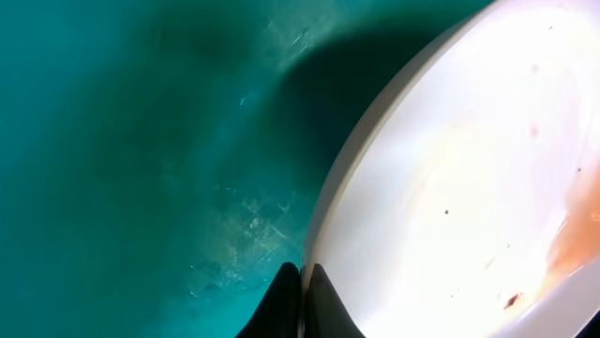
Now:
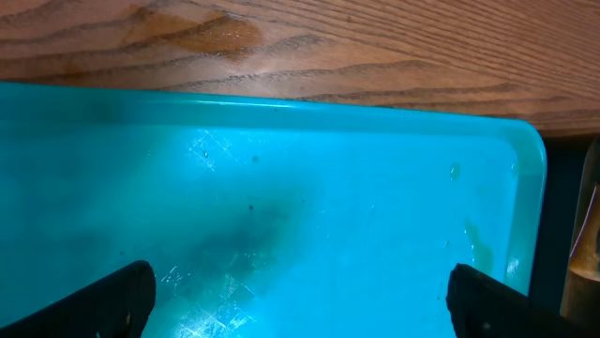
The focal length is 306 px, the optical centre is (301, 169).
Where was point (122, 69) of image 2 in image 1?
out of view
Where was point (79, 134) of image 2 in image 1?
out of view
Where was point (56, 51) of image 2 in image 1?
out of view
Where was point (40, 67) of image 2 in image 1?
out of view
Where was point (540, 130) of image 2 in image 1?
out of view
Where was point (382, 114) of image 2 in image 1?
out of view
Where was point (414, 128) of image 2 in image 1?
out of view
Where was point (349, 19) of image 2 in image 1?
out of view
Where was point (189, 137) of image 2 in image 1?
out of view
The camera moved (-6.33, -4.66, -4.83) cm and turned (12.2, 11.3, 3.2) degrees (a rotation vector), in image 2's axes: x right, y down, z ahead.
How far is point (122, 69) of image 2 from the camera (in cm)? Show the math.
Match in image 1: out of view, so can't triangulate
Depth ≈ 14.9 cm
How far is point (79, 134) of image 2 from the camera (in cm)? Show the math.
Match in image 1: out of view, so can't triangulate
Depth ≈ 14.3 cm
